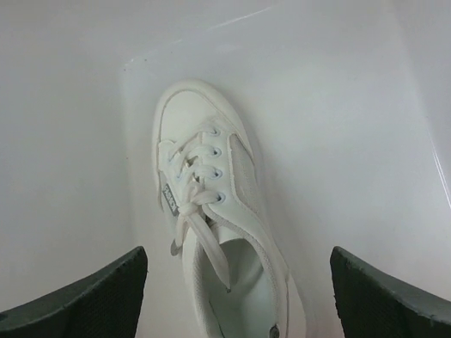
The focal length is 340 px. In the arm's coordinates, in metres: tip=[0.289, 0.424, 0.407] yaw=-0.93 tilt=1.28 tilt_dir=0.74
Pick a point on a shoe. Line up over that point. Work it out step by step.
Shoe: pixel (221, 249)
Spot straight below the gripper: (265, 275)
Error right in the picture ≈ -0.024 m
Error up in the picture ≈ 0.016 m
Picture right, in the arm's axes = (cos(yaw), sin(yaw)) = (cos(-0.93), sin(-0.93)) = (0.598, -0.802)
Picture up, in the arm's axes = (-sin(yaw), cos(yaw)) = (0.802, 0.598)
Move = error right × picture right + error up × picture up = -0.024 × (0.598, -0.802) + 0.016 × (0.802, 0.598) = (-0.002, 0.029) m
New position = tip + move = (0.289, 0.424) + (-0.002, 0.029) = (0.287, 0.453) m
Distance to move = √((-0.002)² + 0.029²) = 0.029 m
Lined up to begin with (within 0.02 m)? 0.029 ≥ 0.02, so no
